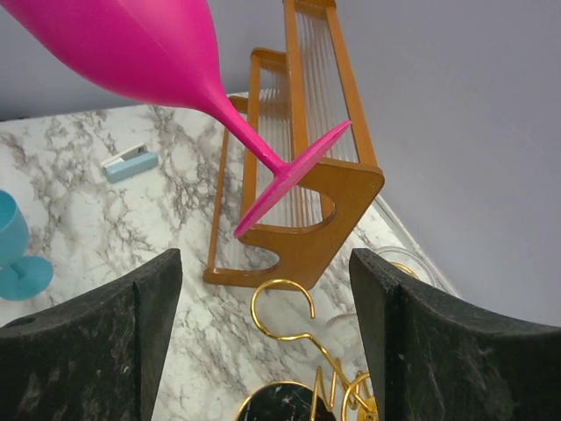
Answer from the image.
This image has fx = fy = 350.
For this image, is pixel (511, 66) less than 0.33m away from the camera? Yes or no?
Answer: no
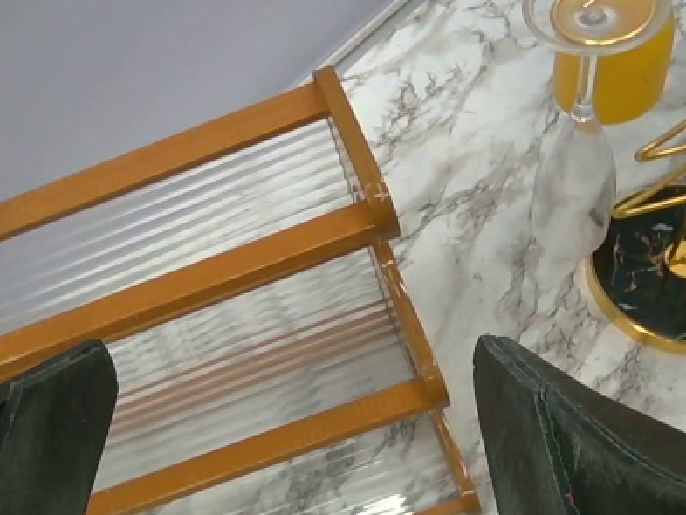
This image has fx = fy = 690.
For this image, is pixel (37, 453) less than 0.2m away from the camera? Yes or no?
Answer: yes
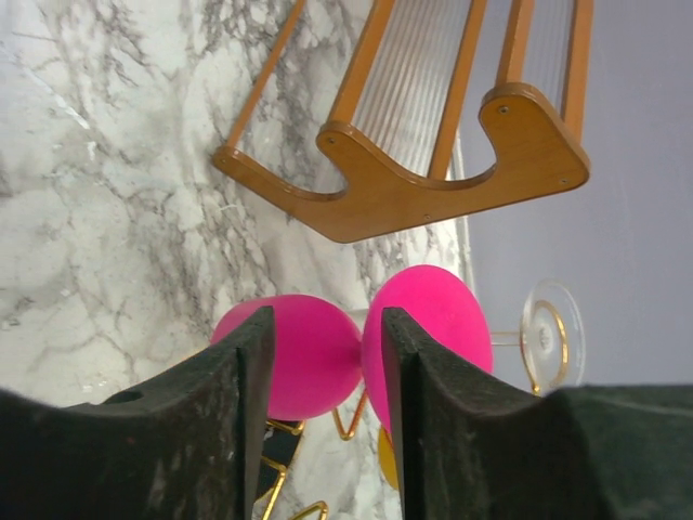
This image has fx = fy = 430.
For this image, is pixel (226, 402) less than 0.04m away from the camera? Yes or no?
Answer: no
